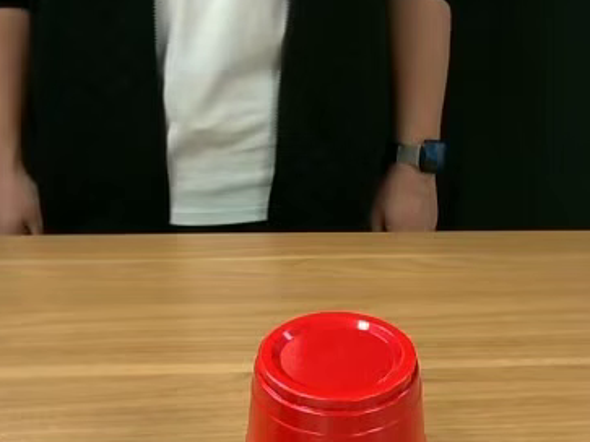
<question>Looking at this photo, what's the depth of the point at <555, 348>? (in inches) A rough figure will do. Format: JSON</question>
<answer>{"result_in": 17}</answer>
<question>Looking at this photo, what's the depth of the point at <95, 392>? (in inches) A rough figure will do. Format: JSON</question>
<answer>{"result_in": 16}</answer>
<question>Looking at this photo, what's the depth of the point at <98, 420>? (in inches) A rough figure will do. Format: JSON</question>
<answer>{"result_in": 15}</answer>
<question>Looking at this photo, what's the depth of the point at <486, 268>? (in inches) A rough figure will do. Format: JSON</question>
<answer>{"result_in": 22}</answer>
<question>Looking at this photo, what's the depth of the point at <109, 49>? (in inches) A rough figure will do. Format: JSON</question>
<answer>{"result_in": 26}</answer>
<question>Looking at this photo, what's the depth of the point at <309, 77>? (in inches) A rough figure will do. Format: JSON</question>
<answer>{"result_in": 26}</answer>
